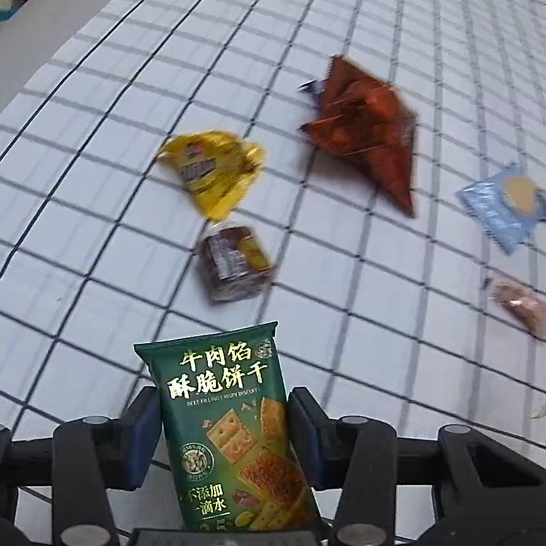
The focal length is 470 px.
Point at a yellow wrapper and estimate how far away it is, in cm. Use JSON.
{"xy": [216, 165], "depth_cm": 26.6}
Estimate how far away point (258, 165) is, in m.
0.300
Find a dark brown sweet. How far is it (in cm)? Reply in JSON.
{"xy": [237, 267], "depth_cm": 24.1}
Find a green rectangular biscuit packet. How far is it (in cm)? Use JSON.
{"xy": [237, 478], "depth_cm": 14.0}
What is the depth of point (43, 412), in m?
0.218
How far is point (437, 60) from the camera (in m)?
0.409
